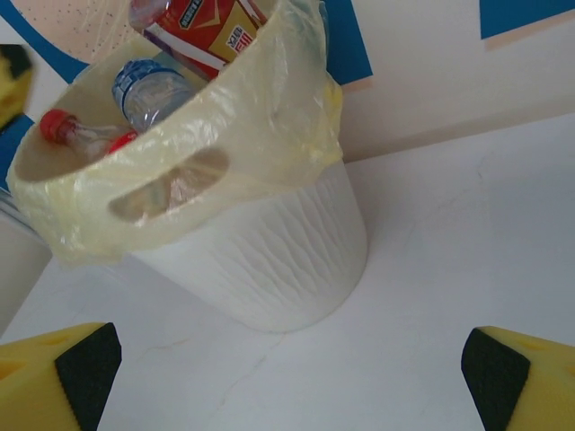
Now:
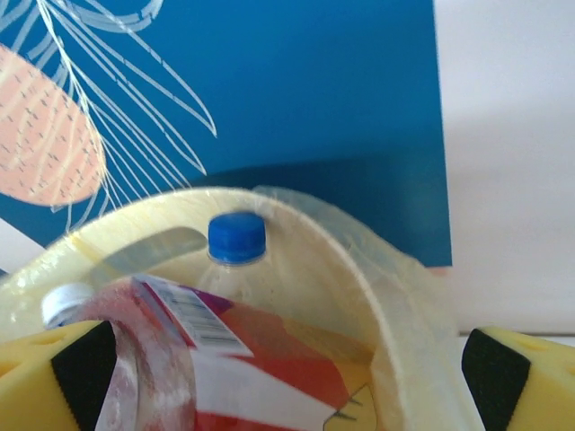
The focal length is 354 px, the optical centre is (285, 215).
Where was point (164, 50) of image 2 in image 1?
out of view
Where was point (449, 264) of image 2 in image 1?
[371, 73]
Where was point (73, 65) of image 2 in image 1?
out of view
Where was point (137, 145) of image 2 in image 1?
out of view
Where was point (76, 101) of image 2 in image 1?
out of view
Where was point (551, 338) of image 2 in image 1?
[457, 137]
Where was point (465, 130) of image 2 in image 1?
out of view
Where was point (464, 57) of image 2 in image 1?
out of view
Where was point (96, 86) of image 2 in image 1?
out of view
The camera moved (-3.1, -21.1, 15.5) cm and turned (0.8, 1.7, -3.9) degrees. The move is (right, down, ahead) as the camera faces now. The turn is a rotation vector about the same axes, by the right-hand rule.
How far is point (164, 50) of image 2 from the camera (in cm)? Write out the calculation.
In image 1: out of view, so can't triangulate
Depth by eye ≈ 18.9 cm
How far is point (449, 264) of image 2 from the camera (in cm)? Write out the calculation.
In image 1: (371, 73)
Lens distortion: small
With the camera's turn undone = (371, 73) rotated by (-0.8, -1.7, 3.9) degrees = (369, 85)
Shift in y = 85 − 264 = -179 px
Pixels from centre = 85 − 215 = -130 px
Depth = (focal length × move down − pixels from centre × move ahead) / shift = (354 × (-21.1) − (-130) × 15.5) / (-179) = (-7469.4 − (-2015)) / (-179) = -5454.4 / (-179) = 30.5 cm
